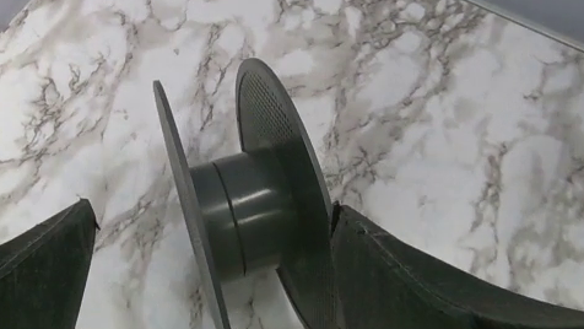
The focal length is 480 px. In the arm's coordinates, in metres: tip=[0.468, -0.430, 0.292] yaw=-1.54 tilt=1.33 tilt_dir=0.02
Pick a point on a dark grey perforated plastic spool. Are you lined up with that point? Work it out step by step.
Dark grey perforated plastic spool: pixel (257, 209)
Where the gripper would land if lowered vertically: (214, 324)
Gap right in the picture ≈ 0.024 m
Gap up in the picture ≈ 0.047 m
Picture right, in the arm's axes = (cos(yaw), sin(yaw)) = (cos(-1.54), sin(-1.54)) = (0.031, -1.000)
Picture up, in the arm's axes = (-sin(yaw), cos(yaw)) = (1.000, 0.031)
Move = gap right · picture right + gap up · picture up = 0.024 · (0.031, -1.000) + 0.047 · (1.000, 0.031) = (0.048, -0.023) m
Target = tip + move = (0.468, -0.430) + (0.048, -0.023) = (0.516, -0.453) m
Distance to move = √(0.048² + (-0.023)²) = 0.053 m
Lined up (within 0.02 m)? 0.053 ≥ 0.02, so no
